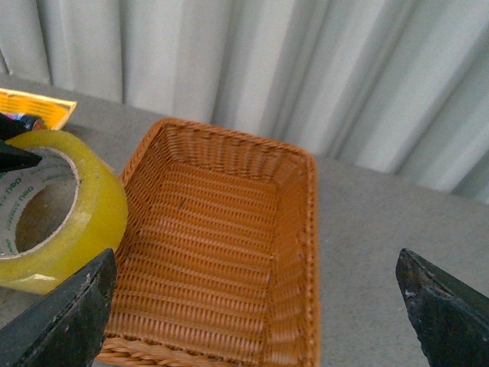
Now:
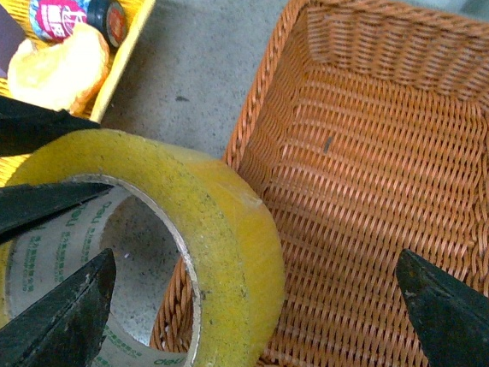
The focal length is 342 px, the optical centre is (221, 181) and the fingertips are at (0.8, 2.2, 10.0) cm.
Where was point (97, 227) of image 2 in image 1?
[21, 205]
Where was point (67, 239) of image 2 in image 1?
[3, 201]
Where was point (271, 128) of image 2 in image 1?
[142, 191]
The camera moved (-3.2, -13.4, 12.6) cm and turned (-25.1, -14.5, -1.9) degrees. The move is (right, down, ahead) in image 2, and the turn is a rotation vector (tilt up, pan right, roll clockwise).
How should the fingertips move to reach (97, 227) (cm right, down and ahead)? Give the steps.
Same point in image 1: (21, 205)
Lens distortion: small
With the camera's turn undone = (21, 205) rotated by (25.1, 14.5, 1.9) degrees = (118, 49)
Disparity in y = 49 - 227 = -178 px
Pixels from centre = 49 - 181 = -132 px
Depth = (focal length × move down - pixels from centre × move ahead) / disparity = (342 × (-13.4) - (-132) × 12.6) / (-178) = (-4582.8 - (-1663.2)) / (-178) = -2919.6 / (-178) = 16.4 cm
Right of the camera = (x - centre x) × depth / focal length = (97 - 221) × 16.4 / 342 = -5.9 cm
Down from the camera = (y - centre y) × depth / focal length = (227 - 181) × 16.4 / 342 = 2.2 cm
From the fingertips = (right, down, depth) - fingertips = (-5.9, 2.2, 16.4) - (0.8, 2.2, 10.0) = (-6.7, 0.0, 6.4) cm
If I closed now, would that point be between the fingertips? no
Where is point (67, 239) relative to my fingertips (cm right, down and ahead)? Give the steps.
Same point in image 1: (3, 201)
Lens distortion: small
With the camera's turn undone = (3, 201) rotated by (25.1, 14.5, 1.9) degrees = (102, 45)
Disparity in y = 45 - 239 = -194 px
Pixels from centre = 45 - 181 = -136 px
Depth = (focal length × move down - pixels from centre × move ahead) / disparity = (342 × (-13.4) - (-136) × 12.6) / (-194) = (-4582.8 - (-1713.6)) / (-194) = -2869.2 / (-194) = 14.8 cm
Right of the camera = (x - centre x) × depth / focal length = (67 - 221) × 14.8 / 342 = -6.7 cm
Down from the camera = (y - centre y) × depth / focal length = (239 - 181) × 14.8 / 342 = 2.5 cm
From the fingertips = (right, down, depth) - fingertips = (-6.7, 2.5, 14.8) - (0.8, 2.2, 10.0) = (-7.5, 0.3, 4.8) cm
If I closed now, would that point be between the fingertips? no
